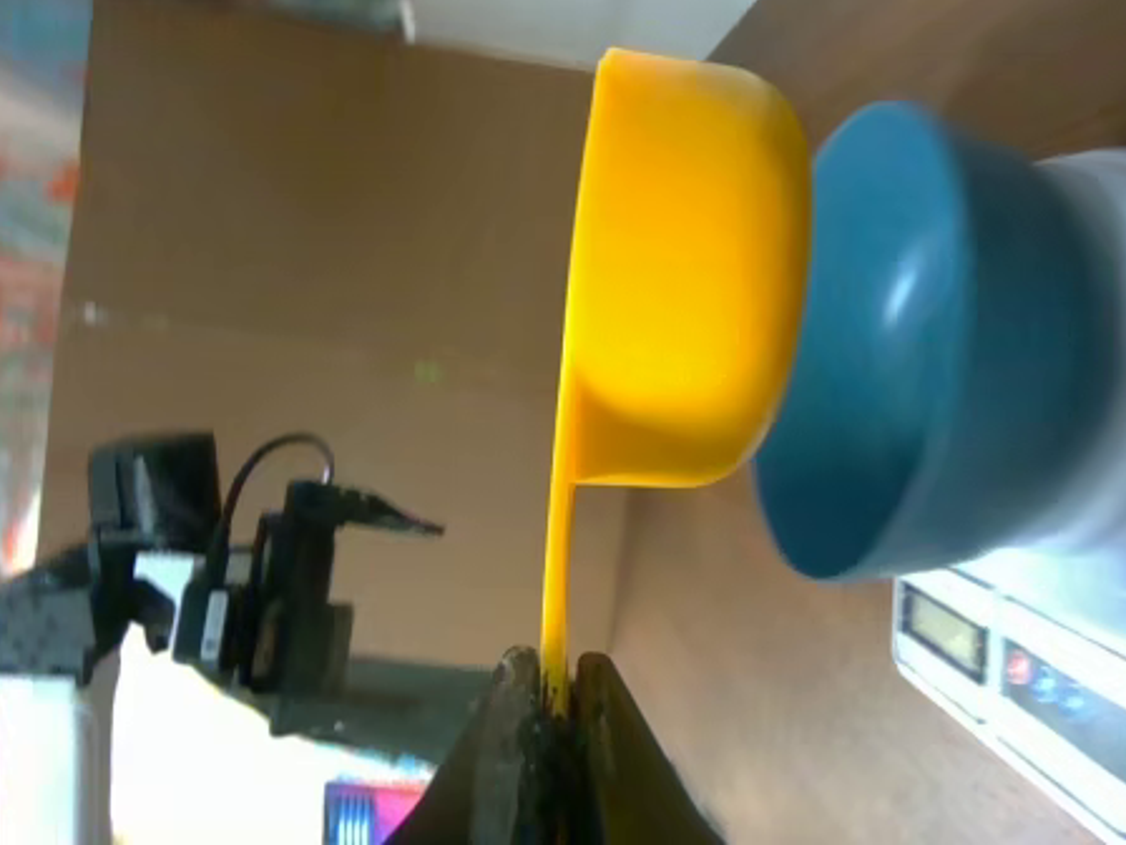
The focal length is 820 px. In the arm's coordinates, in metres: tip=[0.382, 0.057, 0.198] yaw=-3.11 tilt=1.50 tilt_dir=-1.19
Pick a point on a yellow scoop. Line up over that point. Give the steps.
Yellow scoop: at (689, 252)
Spot straight below the gripper: right of the image
Gap right in the image ~ 0.031 m (measured in the arm's xy plane; from this camera angle, the point appears left of the landing spot)
Gap up in the image ~ 0.048 m
Image right, in the arm's axes = (cos(yaw), sin(yaw)) = (cos(-3.11), sin(-3.11)) = (-1.000, -0.032)
Image up, in the arm's axes = (-sin(yaw), cos(yaw)) = (0.032, -1.000)
Move = gap right * image right + gap up * image up = 0.031 * (-1.000, -0.032) + 0.048 * (0.032, -1.000) = (-0.029, -0.049) m
New position = tip + move = (0.382, 0.057) + (-0.029, -0.049) = (0.353, 0.008) m
Length of the move = sqrt((-0.029)**2 + (-0.049)**2) = 0.057 m
Lined up to begin with (within 0.02 m)? 0.057 >= 0.02, so no
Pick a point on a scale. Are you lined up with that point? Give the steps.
Scale: at (1059, 635)
Spot straight below the gripper: right of the image
Gap right in the image ~ -0.126 m
Gap up in the image ~ 0.094 m
Image right, in the arm's axes = (cos(yaw), sin(yaw)) = (cos(-3.11), sin(-3.11)) = (-1.000, -0.032)
Image up, in the arm's axes = (-sin(yaw), cos(yaw)) = (0.032, -1.000)
Move = gap right * image right + gap up * image up = -0.126 * (-1.000, -0.032) + 0.094 * (0.032, -1.000) = (0.129, -0.090) m
New position = tip + move = (0.382, 0.057) + (0.129, -0.090) = (0.511, -0.033) m
Length of the move = sqrt(0.129**2 + (-0.090)**2) = 0.157 m
Lined up (within 0.02 m)? 0.157 >= 0.02, so no
